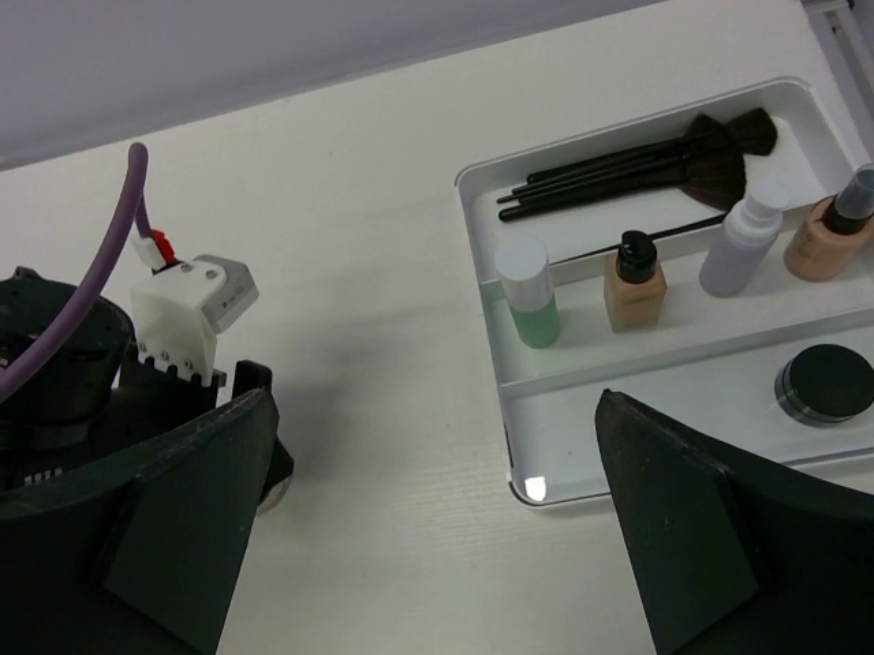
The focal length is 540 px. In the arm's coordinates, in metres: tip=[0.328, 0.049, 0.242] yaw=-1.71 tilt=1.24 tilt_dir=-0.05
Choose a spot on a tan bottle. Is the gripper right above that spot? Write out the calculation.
Tan bottle: pixel (634, 288)
Going straight down, the gripper lands at: (525, 479)
Gap right in the image ~ 0.079 m
Gap up in the image ~ 0.105 m
Image right, in the arm's axes = (cos(yaw), sin(yaw)) = (cos(-1.71), sin(-1.71)) = (-0.139, -0.990)
Image up, in the arm's axes = (-sin(yaw), cos(yaw)) = (0.990, -0.139)
Move = gap right * image right + gap up * image up = 0.079 * (-0.139, -0.990) + 0.105 * (0.990, -0.139) = (0.093, -0.093) m
Target = tip + move = (0.328, 0.049) + (0.093, -0.093) = (0.421, -0.044) m
Length of the move = sqrt(0.093**2 + (-0.093)**2) = 0.132 m
Lined up (within 0.02 m)? 0.132 >= 0.02, so no
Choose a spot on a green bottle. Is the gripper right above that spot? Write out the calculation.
Green bottle: pixel (529, 309)
Going straight down, the gripper lands at: (525, 479)
Gap right in the image ~ 0.016 m
Gap up in the image ~ 0.095 m
Image right, in the arm's axes = (cos(yaw), sin(yaw)) = (cos(-1.71), sin(-1.71)) = (-0.139, -0.990)
Image up, in the arm's axes = (-sin(yaw), cos(yaw)) = (0.990, -0.139)
Move = gap right * image right + gap up * image up = 0.016 * (-0.139, -0.990) + 0.095 * (0.990, -0.139) = (0.092, -0.029) m
Target = tip + move = (0.328, 0.049) + (0.092, -0.029) = (0.420, 0.020) m
Length of the move = sqrt(0.092**2 + (-0.029)**2) = 0.096 m
Lined up (within 0.02 m)? 0.096 >= 0.02, so no
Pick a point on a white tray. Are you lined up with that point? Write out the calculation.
White tray: pixel (683, 408)
Going straight down, the gripper lands at: (525, 479)
Gap right in the image ~ 0.107 m
Gap up in the image ~ 0.043 m
Image right, in the arm's axes = (cos(yaw), sin(yaw)) = (cos(-1.71), sin(-1.71)) = (-0.139, -0.990)
Image up, in the arm's axes = (-sin(yaw), cos(yaw)) = (0.990, -0.139)
Move = gap right * image right + gap up * image up = 0.107 * (-0.139, -0.990) + 0.043 * (0.990, -0.139) = (0.028, -0.112) m
Target = tip + move = (0.328, 0.049) + (0.028, -0.112) = (0.356, -0.063) m
Length of the move = sqrt(0.028**2 + (-0.112)**2) = 0.115 m
Lined up (within 0.02 m)? 0.115 >= 0.02, so no
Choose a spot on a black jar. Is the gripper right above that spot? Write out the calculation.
Black jar: pixel (826, 386)
Going straight down, the gripper lands at: (525, 479)
Gap right in the image ~ 0.182 m
Gap up in the image ~ 0.045 m
Image right, in the arm's axes = (cos(yaw), sin(yaw)) = (cos(-1.71), sin(-1.71)) = (-0.139, -0.990)
Image up, in the arm's axes = (-sin(yaw), cos(yaw)) = (0.990, -0.139)
Move = gap right * image right + gap up * image up = 0.182 * (-0.139, -0.990) + 0.045 * (0.990, -0.139) = (0.019, -0.186) m
Target = tip + move = (0.328, 0.049) + (0.019, -0.186) = (0.347, -0.137) m
Length of the move = sqrt(0.019**2 + (-0.186)**2) = 0.187 m
Lined up (within 0.02 m)? 0.187 >= 0.02, so no
